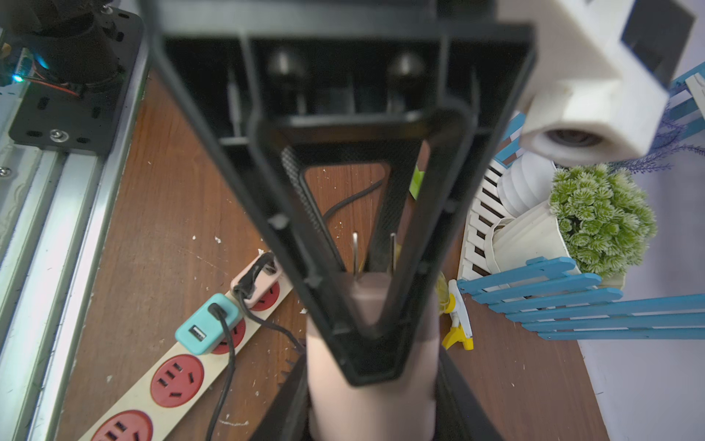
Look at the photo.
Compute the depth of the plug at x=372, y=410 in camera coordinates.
Somewhere near 2.8in.
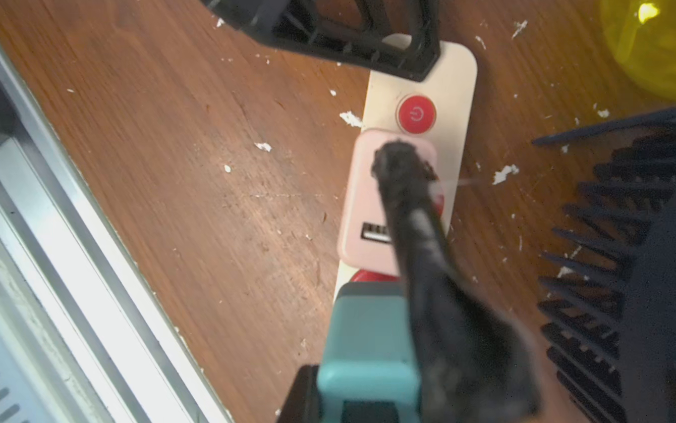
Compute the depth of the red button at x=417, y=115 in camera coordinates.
Somewhere near 6.2in.
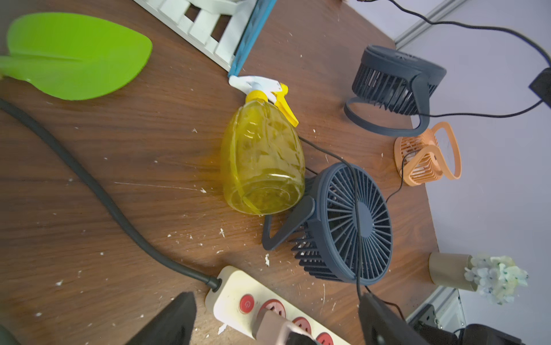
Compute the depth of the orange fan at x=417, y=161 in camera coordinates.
Somewhere near 17.5in.
